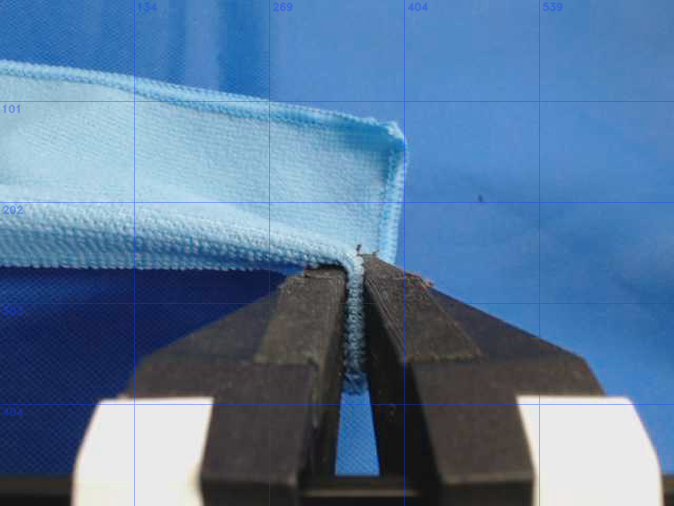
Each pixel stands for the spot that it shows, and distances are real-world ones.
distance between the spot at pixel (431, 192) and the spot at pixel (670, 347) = 10.1 cm.
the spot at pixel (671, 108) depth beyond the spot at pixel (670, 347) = 3.9 cm.
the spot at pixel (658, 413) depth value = 22.7 cm.
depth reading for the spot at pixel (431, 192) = 23.6 cm.
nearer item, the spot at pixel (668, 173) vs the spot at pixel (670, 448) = The spot at pixel (670, 448).
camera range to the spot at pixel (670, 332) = 23.9 cm.
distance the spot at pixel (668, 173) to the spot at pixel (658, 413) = 9.6 cm.
